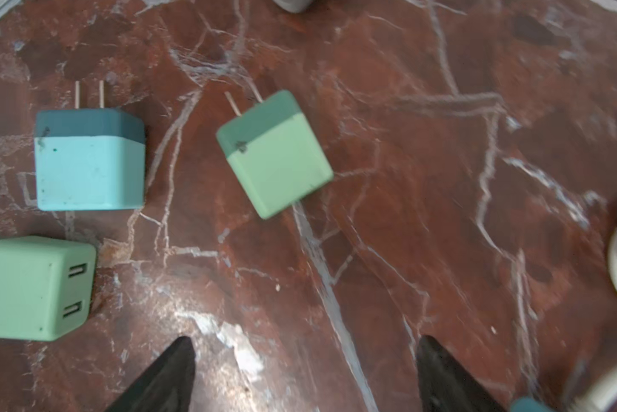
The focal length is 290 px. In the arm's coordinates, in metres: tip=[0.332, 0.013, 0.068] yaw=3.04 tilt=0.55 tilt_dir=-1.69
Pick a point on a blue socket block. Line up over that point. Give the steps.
Blue socket block: at (89, 142)
Going straight down, the gripper lands at: (300, 301)
Offset right in the picture ≈ -0.098 m
Offset up in the picture ≈ 0.074 m
Picture right, in the arm's axes = (cos(yaw), sin(yaw)) = (cos(3.04), sin(3.04)) = (-0.995, 0.101)
Picture up, in the arm's axes = (-sin(yaw), cos(yaw)) = (-0.101, -0.995)
Move = offset right × picture right + offset up × picture up = -0.098 × (-0.995, 0.101) + 0.074 × (-0.101, -0.995) = (0.090, -0.084) m
New position = tip + move = (0.332, 0.013) + (0.090, -0.084) = (0.422, -0.071) m
Length of the move = √(0.090² + (-0.084)²) = 0.123 m
Already lined up (within 0.02 m)? 0.123 ≥ 0.02, so no
